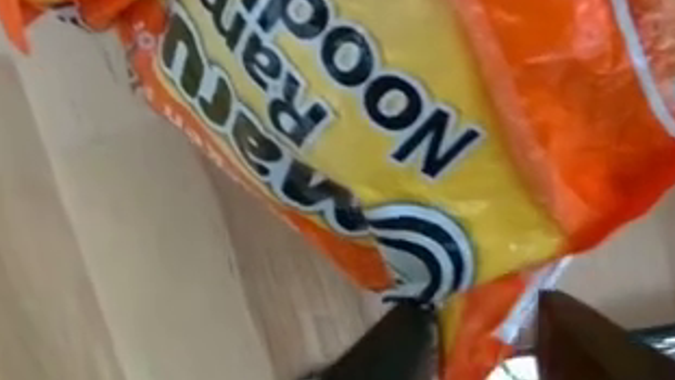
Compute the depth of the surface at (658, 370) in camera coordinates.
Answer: 72 mm
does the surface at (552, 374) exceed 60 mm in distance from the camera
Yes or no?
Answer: yes
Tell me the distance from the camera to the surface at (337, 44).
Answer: 76 mm
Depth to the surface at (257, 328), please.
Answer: 147 mm
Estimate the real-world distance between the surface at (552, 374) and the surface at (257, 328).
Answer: 72 mm
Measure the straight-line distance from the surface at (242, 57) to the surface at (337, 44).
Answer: 13 mm
